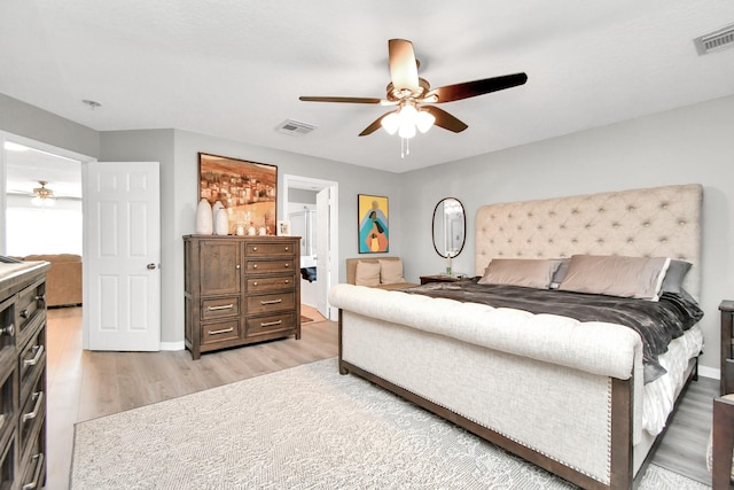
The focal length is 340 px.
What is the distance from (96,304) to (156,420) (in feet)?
6.92

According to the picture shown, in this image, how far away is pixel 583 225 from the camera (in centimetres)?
345

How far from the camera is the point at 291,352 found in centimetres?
353

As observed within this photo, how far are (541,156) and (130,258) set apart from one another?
15.5 ft

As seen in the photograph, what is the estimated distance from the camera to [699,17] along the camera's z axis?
183 cm

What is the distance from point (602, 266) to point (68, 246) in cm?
1120

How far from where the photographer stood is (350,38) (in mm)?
1995

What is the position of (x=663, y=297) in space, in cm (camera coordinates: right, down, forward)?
(225, 40, 255)

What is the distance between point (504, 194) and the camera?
426 centimetres

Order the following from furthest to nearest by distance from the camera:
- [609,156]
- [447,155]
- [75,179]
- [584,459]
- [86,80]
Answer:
[75,179]
[447,155]
[609,156]
[86,80]
[584,459]

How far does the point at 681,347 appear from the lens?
2186 mm

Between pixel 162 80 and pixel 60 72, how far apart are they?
2.24 feet

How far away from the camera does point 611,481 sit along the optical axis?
1.35 m

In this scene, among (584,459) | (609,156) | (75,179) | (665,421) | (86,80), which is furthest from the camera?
(75,179)

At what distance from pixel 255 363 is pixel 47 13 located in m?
2.84

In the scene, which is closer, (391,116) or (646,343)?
(646,343)

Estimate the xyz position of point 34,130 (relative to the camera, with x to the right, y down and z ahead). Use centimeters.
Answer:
(-297, -102, 300)

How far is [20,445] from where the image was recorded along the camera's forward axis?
43.1 inches

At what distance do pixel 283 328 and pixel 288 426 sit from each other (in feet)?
6.31

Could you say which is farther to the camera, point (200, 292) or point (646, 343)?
point (200, 292)

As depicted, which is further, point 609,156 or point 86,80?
point 609,156

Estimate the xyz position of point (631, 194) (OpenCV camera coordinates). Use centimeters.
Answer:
(248, -47, 315)

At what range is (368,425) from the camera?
2.09 m
